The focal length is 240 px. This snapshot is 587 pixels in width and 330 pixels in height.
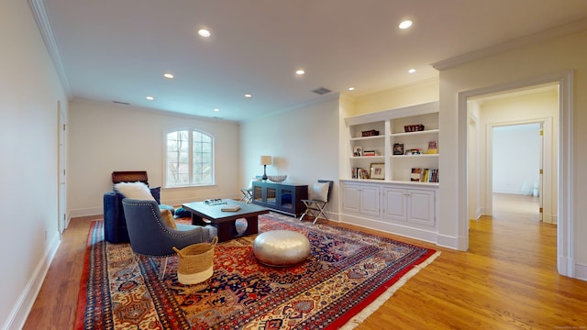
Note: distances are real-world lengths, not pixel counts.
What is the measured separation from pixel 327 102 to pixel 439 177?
2.71 m

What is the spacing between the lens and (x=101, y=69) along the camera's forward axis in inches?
147

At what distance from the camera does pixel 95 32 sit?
106 inches

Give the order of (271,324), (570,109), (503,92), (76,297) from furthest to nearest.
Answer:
(503,92)
(570,109)
(76,297)
(271,324)

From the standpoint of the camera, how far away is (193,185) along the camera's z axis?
728 cm

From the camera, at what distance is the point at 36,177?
2.48 m

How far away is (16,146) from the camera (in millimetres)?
1898

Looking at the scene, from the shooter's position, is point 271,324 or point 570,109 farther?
point 570,109

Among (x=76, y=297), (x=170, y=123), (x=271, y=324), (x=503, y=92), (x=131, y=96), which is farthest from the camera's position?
(x=170, y=123)

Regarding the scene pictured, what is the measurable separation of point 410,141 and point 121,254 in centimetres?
500

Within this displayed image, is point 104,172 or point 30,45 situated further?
point 104,172

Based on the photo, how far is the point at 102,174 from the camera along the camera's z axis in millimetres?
5781

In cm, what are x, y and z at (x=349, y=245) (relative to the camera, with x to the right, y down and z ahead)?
(85, 121, 359)

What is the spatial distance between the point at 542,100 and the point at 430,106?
3.03 metres

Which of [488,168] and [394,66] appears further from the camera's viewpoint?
[488,168]

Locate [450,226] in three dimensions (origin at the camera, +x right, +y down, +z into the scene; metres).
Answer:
(2.31, 0.91, 3.50)

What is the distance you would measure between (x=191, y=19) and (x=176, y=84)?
2.27m

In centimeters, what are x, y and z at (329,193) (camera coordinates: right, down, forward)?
(80, 63, 524)

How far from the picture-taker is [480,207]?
5.66 m

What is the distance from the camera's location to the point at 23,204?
2.07m

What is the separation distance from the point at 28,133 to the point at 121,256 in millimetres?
1765

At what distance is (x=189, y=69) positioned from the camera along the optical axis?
372cm

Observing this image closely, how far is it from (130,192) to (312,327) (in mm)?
3169
